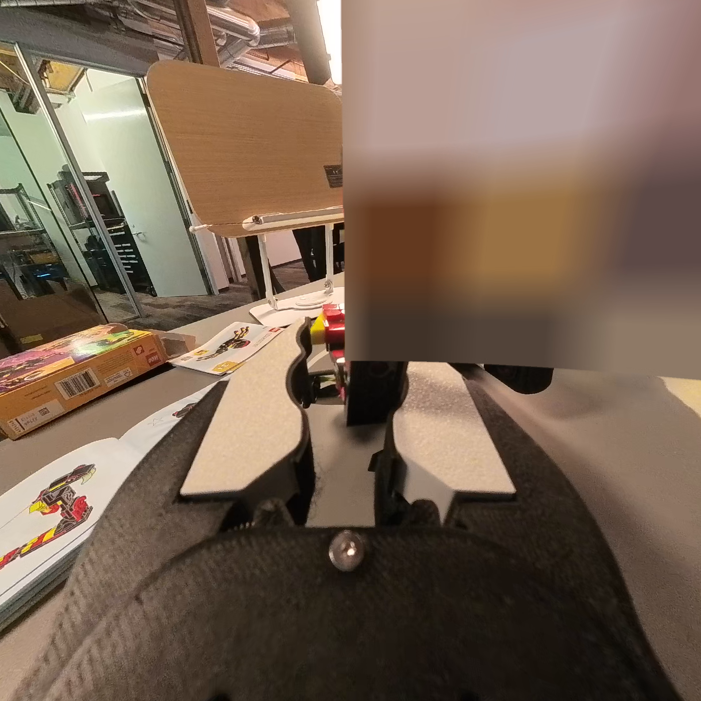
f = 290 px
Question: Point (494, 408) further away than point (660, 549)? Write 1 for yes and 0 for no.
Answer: 0

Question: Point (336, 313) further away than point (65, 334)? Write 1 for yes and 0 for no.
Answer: 0

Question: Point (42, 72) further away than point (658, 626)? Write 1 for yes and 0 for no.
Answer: 1

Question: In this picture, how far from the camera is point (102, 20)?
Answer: Close to 274.1 cm.

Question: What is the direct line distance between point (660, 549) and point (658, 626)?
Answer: approx 3.9 cm

